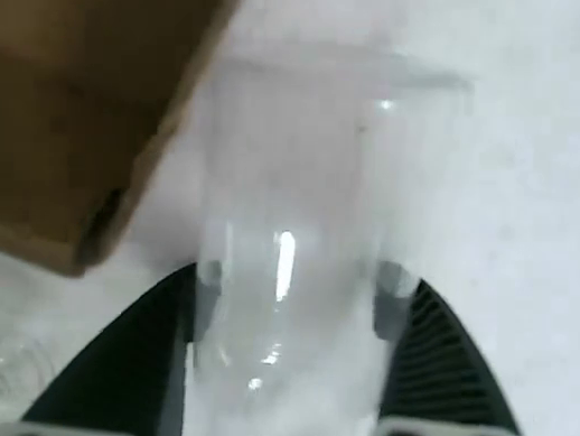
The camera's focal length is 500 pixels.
If you measured straight from point 569,210 to point 344,0 with a ruler, what would you get?
A: 7.5 cm
B: 15.1 cm
C: 30.3 cm
Answer: A: 7.5 cm
Tell me how far into the scene point 555,25 sits, measured from the camera.
A: 38.2 cm
B: 20.7 cm
C: 70.3 cm
D: 11.2 cm
Answer: D: 11.2 cm
How much farther than point 344,0 is point 486,249 from the camera?
A: 1.1 cm
B: 2.2 cm
Answer: B: 2.2 cm
Looking at this photo, what's the depth of point 569,210?
A: 22.2 cm
B: 12.8 cm
C: 38.6 cm
Answer: B: 12.8 cm
Find the depth of point 68,313.
A: 3.2 cm
B: 12.9 cm
C: 6.4 cm
D: 25.9 cm
Answer: B: 12.9 cm
